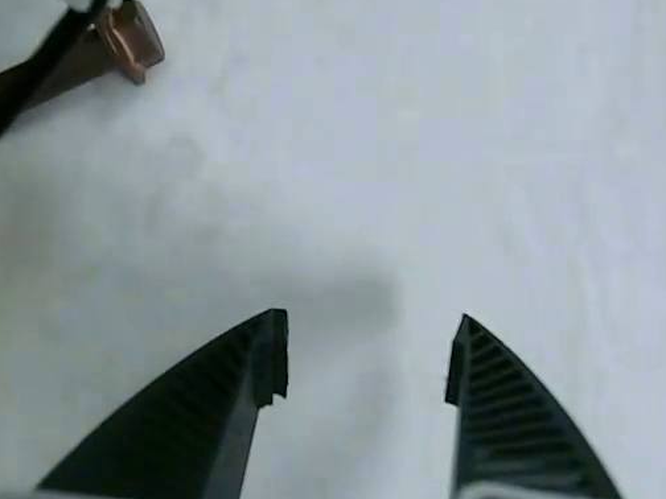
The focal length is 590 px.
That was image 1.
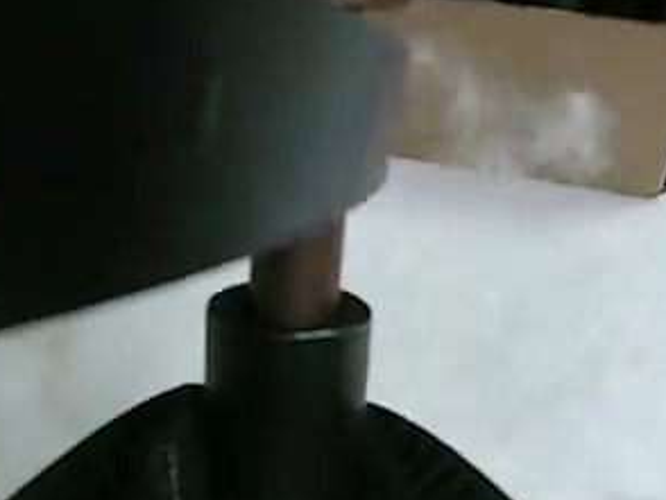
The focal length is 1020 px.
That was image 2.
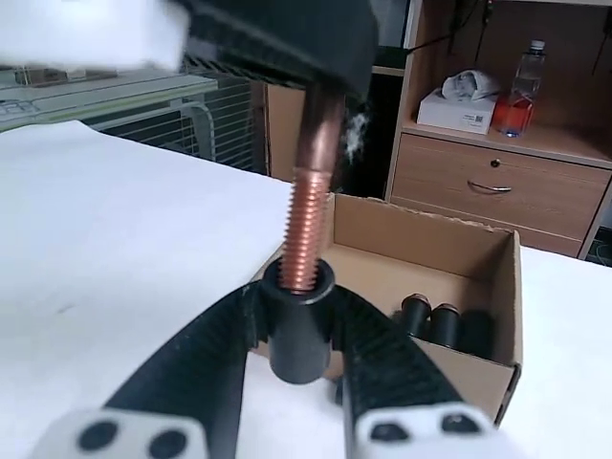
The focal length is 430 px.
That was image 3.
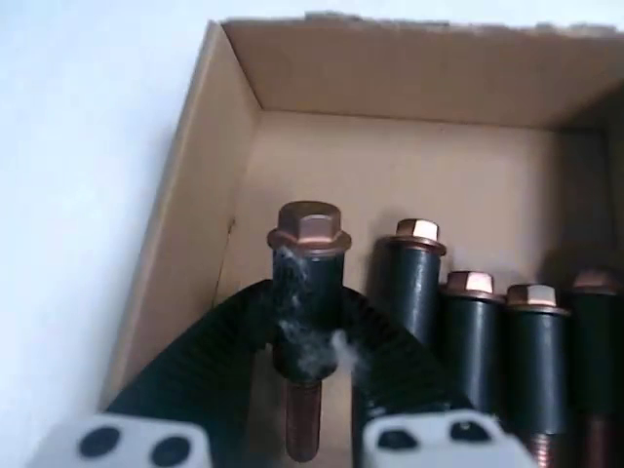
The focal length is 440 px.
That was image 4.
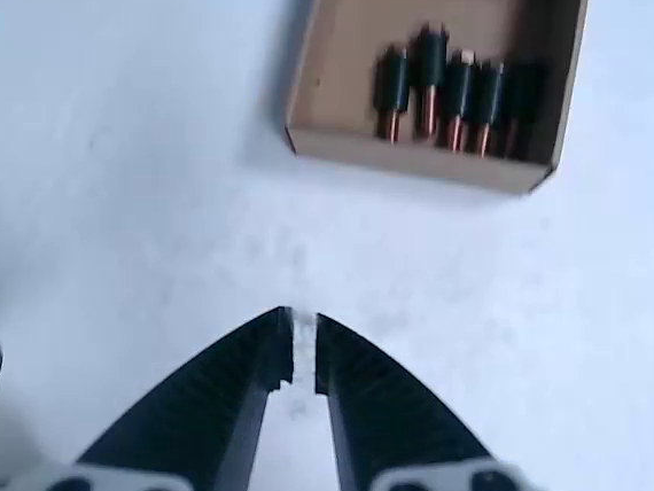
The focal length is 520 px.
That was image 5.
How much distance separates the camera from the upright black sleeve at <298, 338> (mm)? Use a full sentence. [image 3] Along the camera's viewing axis, the upright black sleeve at <298, 338> is 126 millimetres out.
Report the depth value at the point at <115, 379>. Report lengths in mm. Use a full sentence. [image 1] The point at <115, 379> lies at roughly 145 millimetres from the camera.
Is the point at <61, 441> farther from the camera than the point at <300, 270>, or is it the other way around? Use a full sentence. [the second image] Of the point at <61, 441> and the point at <300, 270>, the more distant from the viewpoint is the point at <61, 441>.
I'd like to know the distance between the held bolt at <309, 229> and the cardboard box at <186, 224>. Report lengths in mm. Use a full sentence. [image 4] The 3D distance between the held bolt at <309, 229> and the cardboard box at <186, 224> comes to 52 millimetres.
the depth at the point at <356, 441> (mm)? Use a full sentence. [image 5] The camera sees the point at <356, 441> at a depth of 90 millimetres.
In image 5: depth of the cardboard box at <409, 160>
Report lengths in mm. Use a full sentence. Seen from the camera, the cardboard box at <409, 160> lies at a depth of 300 millimetres.
